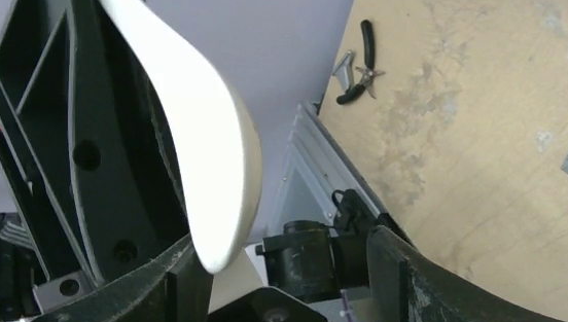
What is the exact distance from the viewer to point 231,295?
182mm

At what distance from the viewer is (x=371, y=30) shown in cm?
55.8

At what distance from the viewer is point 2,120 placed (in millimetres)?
167

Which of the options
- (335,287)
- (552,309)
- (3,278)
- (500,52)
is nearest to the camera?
(3,278)

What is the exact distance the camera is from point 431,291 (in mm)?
85

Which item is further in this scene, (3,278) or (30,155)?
(3,278)

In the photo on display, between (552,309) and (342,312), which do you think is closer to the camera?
(552,309)

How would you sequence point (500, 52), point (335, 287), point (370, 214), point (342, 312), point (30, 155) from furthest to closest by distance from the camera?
point (342, 312) → point (370, 214) → point (335, 287) → point (500, 52) → point (30, 155)

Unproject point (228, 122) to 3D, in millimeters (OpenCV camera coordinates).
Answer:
(-12, -8, 99)

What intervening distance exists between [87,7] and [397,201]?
1.437 feet

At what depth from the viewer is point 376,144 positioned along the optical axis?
555 millimetres

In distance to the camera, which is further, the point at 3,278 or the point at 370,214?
the point at 370,214

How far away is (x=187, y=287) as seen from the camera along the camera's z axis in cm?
10.6

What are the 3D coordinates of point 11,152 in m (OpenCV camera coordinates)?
(-0.105, -0.003, 0.174)

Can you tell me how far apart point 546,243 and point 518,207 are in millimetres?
38

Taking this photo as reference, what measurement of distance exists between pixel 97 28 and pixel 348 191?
491mm

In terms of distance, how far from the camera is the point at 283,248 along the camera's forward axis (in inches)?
18.28

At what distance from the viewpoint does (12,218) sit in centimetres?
22.0

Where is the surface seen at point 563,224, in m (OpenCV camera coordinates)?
(0.214, 0.049, 0.332)

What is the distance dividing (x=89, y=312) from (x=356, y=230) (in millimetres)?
519

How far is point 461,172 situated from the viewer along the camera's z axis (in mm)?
428

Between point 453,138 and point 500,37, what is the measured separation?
0.101 metres

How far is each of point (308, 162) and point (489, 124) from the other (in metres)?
0.355
